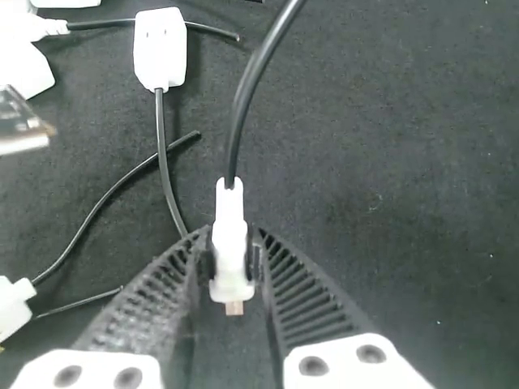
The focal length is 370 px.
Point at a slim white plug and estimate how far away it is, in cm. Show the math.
Location: (229, 244)
Edge pixels: (212, 245), (248, 245)
Size in pixels = 248 - 212 = 36 px
Real size ~ 1.2 cm
Distance = focal length * real size / size in pixels = 370 * 1.2 / 36 = 12.3 cm
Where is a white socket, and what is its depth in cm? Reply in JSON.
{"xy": [160, 48], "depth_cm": 22.4}
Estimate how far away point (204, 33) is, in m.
0.247
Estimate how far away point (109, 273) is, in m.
0.207
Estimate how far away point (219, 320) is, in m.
0.190
